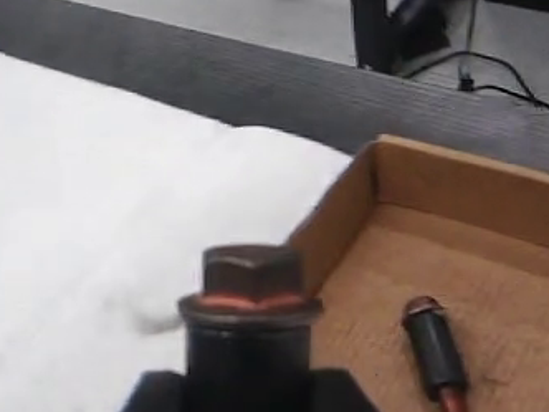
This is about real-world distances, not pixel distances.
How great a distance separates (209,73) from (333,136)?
110 millimetres

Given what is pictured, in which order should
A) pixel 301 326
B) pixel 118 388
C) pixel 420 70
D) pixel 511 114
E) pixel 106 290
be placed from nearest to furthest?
pixel 301 326 < pixel 118 388 < pixel 106 290 < pixel 511 114 < pixel 420 70

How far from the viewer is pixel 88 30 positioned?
0.593 meters

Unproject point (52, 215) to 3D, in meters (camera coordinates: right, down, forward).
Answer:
(-0.127, 0.006, 0.458)

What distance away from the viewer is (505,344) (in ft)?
1.157

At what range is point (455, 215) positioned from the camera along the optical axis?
0.401m

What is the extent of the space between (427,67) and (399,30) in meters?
0.090

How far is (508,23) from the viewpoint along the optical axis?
164.2 centimetres

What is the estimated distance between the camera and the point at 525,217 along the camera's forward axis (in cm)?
37.9

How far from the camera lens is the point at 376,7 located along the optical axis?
144.2cm

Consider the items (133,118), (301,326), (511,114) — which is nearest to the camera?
(301,326)

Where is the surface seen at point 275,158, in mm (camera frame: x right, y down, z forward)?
(0, -27, 457)

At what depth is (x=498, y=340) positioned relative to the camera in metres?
0.354

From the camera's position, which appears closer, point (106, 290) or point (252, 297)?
point (252, 297)

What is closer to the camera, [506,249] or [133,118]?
[506,249]

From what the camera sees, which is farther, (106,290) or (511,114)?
(511,114)

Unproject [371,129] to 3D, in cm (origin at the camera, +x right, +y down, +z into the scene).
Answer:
(5.5, -4.4, 46.7)

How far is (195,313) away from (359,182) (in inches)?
11.70

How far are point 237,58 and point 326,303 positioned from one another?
0.217m

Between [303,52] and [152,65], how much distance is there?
3.783 ft

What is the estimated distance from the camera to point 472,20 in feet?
5.487

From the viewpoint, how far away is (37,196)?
471 millimetres

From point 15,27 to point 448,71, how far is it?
110.7 centimetres
